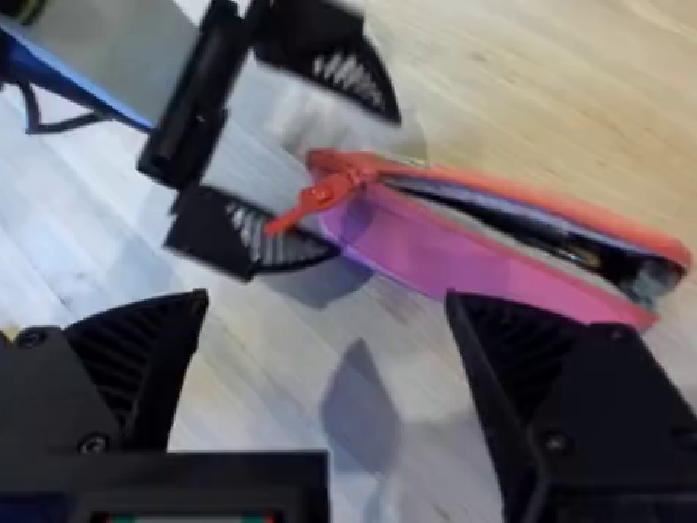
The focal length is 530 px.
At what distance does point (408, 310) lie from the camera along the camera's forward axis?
15.01 inches

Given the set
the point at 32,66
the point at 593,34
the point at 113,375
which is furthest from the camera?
the point at 593,34

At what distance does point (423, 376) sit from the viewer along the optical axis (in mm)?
369

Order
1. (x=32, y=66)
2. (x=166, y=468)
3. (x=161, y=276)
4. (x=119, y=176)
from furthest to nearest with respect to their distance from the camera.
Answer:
(x=119, y=176) > (x=161, y=276) > (x=32, y=66) > (x=166, y=468)

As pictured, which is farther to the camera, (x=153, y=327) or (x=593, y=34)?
(x=593, y=34)

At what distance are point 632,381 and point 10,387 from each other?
14.5cm

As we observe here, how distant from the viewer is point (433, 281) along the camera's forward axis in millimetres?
339

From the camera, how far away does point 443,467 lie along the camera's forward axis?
35.3 centimetres

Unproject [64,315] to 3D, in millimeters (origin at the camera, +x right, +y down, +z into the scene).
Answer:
(-251, 48, 457)

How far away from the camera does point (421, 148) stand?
0.406 meters

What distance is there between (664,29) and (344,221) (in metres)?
0.262

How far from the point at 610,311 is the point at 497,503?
5.57 inches

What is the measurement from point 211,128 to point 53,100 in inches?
13.33

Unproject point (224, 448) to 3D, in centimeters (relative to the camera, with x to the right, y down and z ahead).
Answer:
(-9.3, 14.0, 39.5)

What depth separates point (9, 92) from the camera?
1.746ft

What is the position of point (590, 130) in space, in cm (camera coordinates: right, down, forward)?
(16.7, -9.1, 37.6)

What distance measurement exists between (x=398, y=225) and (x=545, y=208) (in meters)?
0.083

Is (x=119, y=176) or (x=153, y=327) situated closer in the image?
(x=153, y=327)

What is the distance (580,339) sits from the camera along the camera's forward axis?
0.465 ft

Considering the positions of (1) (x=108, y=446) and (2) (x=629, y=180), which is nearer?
(1) (x=108, y=446)

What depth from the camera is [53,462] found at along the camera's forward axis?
0.101 meters

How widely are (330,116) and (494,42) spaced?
13.7cm

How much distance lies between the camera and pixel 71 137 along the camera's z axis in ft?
1.636
